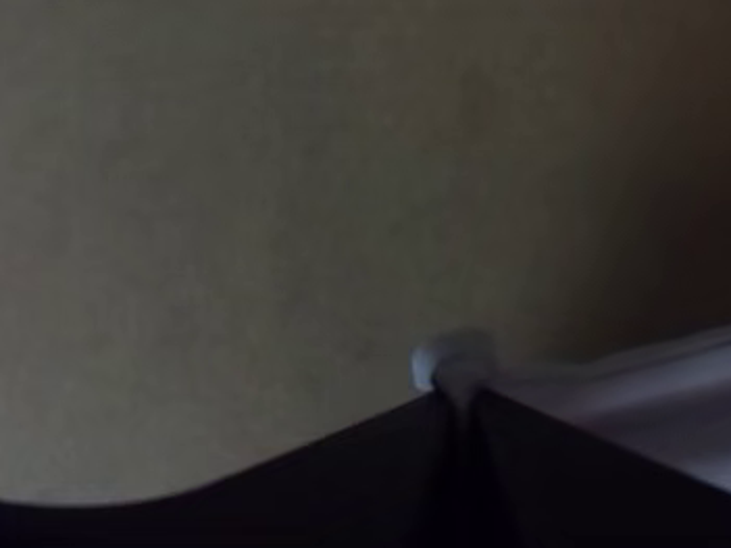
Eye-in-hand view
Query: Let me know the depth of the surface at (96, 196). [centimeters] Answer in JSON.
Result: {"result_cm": 21.2}
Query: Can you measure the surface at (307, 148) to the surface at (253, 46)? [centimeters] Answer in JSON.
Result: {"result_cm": 4.0}
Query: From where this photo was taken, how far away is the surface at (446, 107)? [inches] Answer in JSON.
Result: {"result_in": 8.0}
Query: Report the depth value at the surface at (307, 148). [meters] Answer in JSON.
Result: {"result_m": 0.205}
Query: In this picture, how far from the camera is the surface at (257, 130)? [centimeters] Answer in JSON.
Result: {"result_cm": 20.8}
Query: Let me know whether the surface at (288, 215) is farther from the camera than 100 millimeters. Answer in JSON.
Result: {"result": true}
